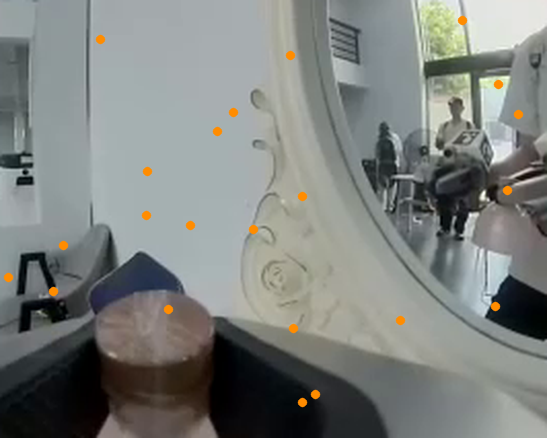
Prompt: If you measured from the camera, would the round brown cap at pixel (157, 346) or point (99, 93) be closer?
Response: round brown cap at pixel (157, 346)

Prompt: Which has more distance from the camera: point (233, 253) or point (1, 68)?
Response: point (1, 68)

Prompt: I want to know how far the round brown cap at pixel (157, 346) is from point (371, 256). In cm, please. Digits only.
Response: 24.5

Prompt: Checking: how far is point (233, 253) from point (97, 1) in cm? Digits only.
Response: 120.3

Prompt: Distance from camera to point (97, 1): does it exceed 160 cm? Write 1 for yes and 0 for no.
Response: 0

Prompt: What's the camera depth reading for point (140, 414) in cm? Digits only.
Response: 8.7

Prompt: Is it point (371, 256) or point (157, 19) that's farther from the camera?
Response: point (157, 19)

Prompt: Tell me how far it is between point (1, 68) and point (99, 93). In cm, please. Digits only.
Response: 255.4

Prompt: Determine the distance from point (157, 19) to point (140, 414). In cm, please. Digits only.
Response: 71.3

